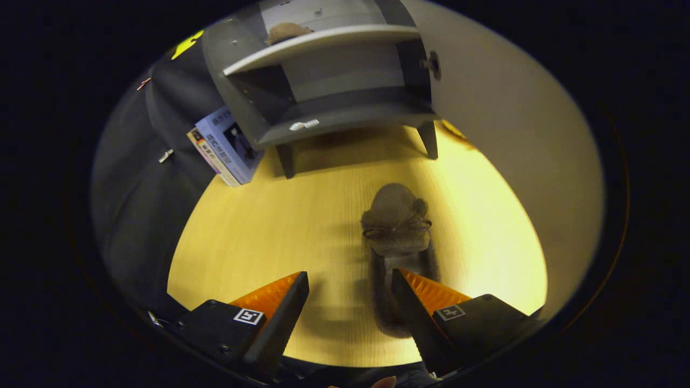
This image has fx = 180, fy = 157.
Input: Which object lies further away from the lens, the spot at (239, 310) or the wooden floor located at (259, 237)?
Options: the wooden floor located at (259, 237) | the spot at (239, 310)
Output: the wooden floor located at (259, 237)
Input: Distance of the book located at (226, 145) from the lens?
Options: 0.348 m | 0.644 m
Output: 0.348 m
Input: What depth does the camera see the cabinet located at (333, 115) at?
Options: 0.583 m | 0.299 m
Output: 0.299 m
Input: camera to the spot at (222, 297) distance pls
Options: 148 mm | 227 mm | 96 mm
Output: 227 mm
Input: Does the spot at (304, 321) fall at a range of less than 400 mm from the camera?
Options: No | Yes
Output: Yes
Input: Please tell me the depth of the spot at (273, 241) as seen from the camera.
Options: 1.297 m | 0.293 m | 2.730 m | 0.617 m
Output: 0.293 m
